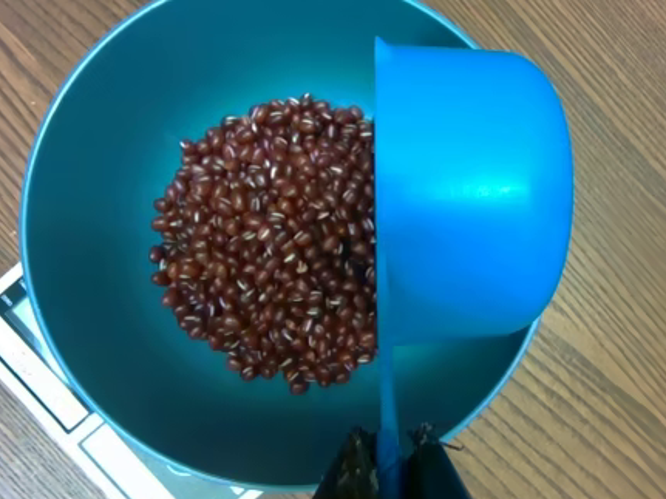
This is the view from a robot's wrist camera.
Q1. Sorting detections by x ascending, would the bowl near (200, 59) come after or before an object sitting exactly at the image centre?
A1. before

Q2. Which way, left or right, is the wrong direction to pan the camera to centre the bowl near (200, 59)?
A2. right

